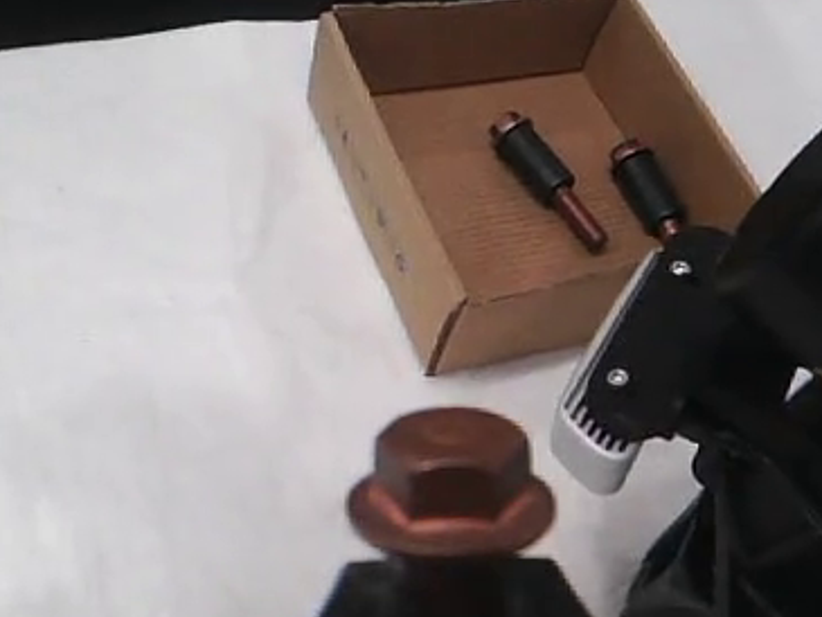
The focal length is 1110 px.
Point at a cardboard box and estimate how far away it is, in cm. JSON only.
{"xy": [392, 179], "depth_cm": 42.0}
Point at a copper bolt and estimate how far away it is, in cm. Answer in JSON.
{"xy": [449, 516], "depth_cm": 10.6}
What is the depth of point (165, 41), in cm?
49.5
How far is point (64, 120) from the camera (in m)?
0.457
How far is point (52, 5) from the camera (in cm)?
49.5
